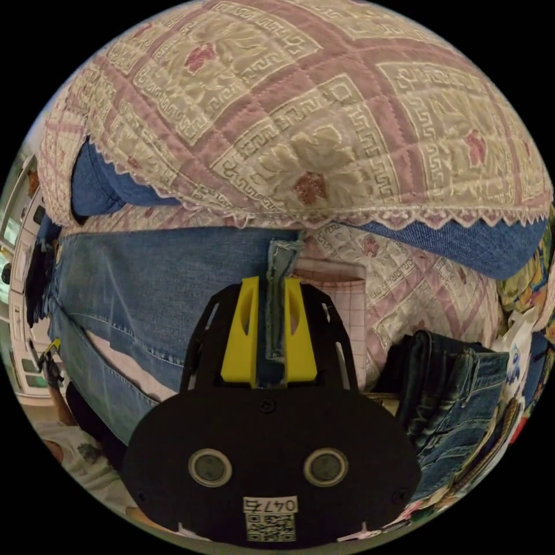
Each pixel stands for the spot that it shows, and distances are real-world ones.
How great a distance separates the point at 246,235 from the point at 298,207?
0.534 feet

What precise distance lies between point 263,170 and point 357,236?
0.901ft

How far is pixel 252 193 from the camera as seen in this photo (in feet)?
0.75

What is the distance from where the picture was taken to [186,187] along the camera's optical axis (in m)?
0.23

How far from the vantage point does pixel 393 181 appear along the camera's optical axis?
145 millimetres

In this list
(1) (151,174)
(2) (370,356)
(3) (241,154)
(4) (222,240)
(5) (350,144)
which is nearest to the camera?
(5) (350,144)

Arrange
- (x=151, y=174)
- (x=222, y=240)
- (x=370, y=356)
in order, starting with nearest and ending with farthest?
(x=151, y=174) → (x=370, y=356) → (x=222, y=240)

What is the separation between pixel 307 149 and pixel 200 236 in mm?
327

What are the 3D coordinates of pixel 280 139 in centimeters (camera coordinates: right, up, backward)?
(0.3, 16.1, -14.4)

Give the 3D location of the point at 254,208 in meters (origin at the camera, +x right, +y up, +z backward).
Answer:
(-0.042, 0.132, -0.276)

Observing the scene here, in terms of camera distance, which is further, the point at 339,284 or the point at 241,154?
the point at 339,284

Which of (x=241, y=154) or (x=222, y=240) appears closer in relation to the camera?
(x=241, y=154)

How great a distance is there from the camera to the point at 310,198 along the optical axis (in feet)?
0.68

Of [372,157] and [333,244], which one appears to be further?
[333,244]

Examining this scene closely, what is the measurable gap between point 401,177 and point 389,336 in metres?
0.31

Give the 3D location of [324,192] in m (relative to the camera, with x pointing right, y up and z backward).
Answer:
(0.063, 0.118, -0.193)

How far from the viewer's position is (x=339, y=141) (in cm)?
12.9

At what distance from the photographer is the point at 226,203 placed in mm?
269

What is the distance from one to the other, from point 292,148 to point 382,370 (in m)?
0.43

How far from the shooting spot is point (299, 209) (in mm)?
242

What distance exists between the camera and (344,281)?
31.7 cm

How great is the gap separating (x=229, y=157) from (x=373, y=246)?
349 mm

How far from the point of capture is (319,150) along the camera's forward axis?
0.14 m
